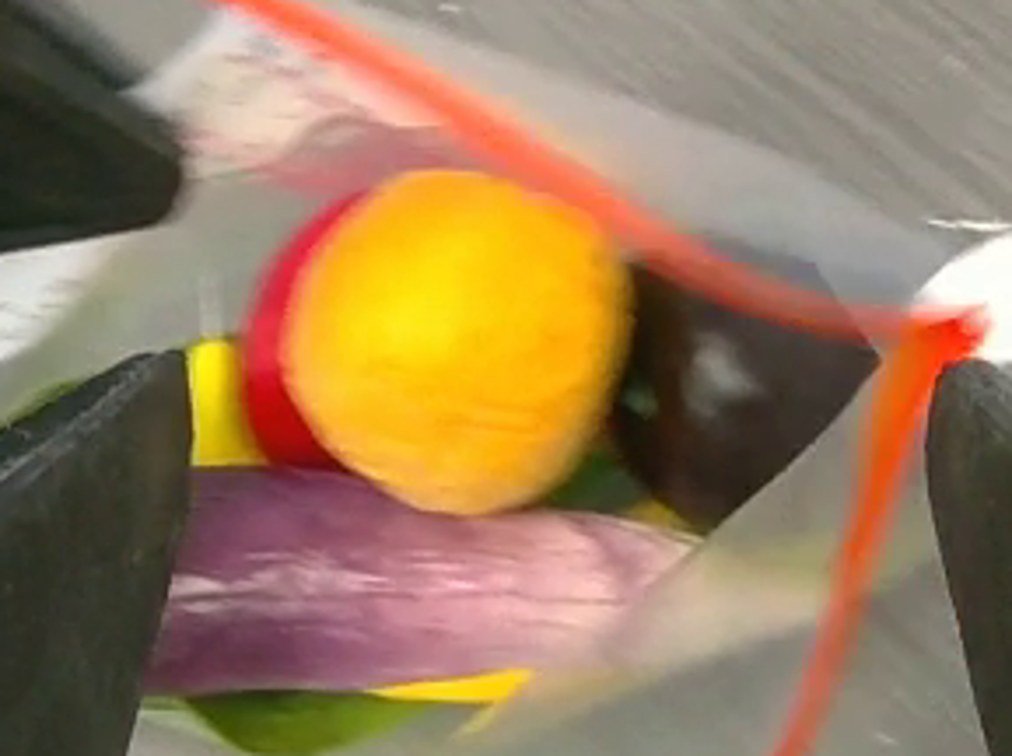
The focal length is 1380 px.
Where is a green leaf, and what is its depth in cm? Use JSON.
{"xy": [267, 722], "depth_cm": 26.5}
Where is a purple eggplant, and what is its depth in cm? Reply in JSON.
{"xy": [316, 582], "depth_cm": 24.9}
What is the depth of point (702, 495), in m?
0.24
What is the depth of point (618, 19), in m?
0.46
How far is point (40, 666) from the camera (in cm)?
11.0
